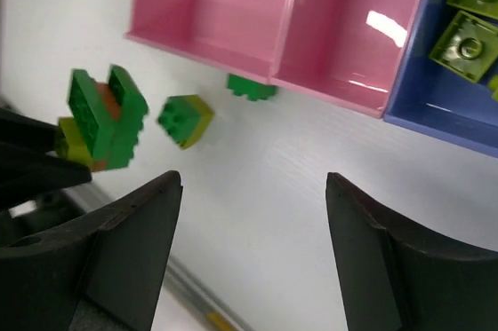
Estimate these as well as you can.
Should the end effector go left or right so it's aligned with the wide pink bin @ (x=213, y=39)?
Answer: left
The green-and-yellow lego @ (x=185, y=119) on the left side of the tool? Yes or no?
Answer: yes
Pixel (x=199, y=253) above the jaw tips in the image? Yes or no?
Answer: no
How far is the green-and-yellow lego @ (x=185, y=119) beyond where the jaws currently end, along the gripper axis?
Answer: approx. 0.136 m
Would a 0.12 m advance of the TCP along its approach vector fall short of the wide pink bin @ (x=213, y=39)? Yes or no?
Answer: yes
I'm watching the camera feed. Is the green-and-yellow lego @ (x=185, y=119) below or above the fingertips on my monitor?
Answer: above
